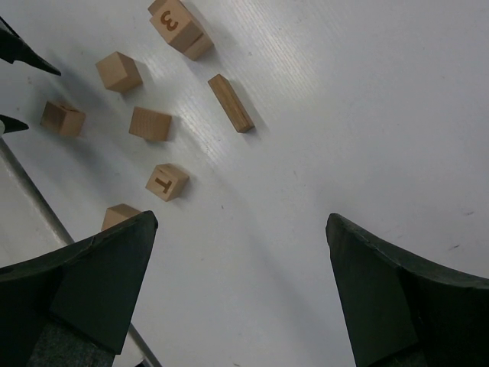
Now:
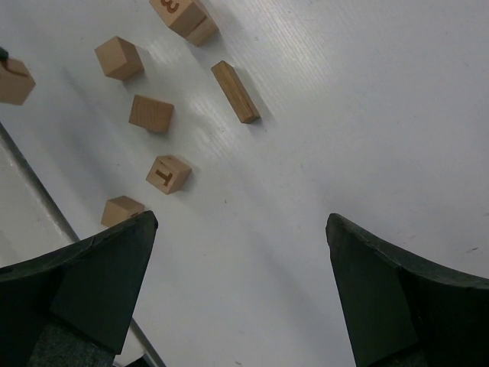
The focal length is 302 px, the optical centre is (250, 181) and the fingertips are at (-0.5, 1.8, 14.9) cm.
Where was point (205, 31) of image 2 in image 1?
[201, 47]
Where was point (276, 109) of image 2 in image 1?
[269, 119]
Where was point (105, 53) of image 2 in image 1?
[106, 68]
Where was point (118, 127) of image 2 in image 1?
[118, 138]
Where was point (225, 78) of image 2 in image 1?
[221, 90]
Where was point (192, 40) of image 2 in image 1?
[189, 55]
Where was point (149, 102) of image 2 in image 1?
[148, 114]
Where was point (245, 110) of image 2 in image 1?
[241, 120]
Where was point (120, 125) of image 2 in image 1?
[119, 136]
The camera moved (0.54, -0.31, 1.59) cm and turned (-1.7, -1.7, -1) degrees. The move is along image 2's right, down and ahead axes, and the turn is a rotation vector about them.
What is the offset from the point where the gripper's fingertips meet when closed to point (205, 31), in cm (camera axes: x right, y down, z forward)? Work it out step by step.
In image 1: (201, 47)
Lens distortion: small
Corrected for the turn = (201, 47) rotated by (1.7, 1.7, 1) degrees = (212, 36)
Parallax in x = 212 − 205 = 7 px, too small to triangulate
Depth by eye ≈ 29.0 cm
Right of the camera ≈ -4.4 cm
Down from the camera ≈ -14.6 cm
From the fingertips = (right, down, depth) − fingertips = (-4.4, -14.6, 29.0) − (-0.5, 1.8, 14.9) = (-3.9, -16.4, 14.1) cm
Would the fingertips close on that exact spot? no
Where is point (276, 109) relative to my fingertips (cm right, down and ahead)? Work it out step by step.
In image 1: (269, 119)
Lens distortion: small
Corrected for the turn = (269, 119) rotated by (1.7, 1.7, 1) degrees = (279, 110)
Parallax in x = 279 − 276 = 3 px, too small to triangulate
Depth by eye ≈ 30.0 cm
Right of the camera = (x − centre x) × depth ÷ focal length = (276 − 250) × 30.0 ÷ 302 = 2.6 cm
Down from the camera = (y − centre y) × depth ÷ focal length = (109 − 181) × 30.0 ÷ 302 = -7.2 cm
From the fingertips = (right, down, depth) − fingertips = (2.6, -7.2, 30.0) − (-0.5, 1.8, 14.9) = (3.1, -9.0, 15.1) cm
Would the fingertips close on that exact spot? no
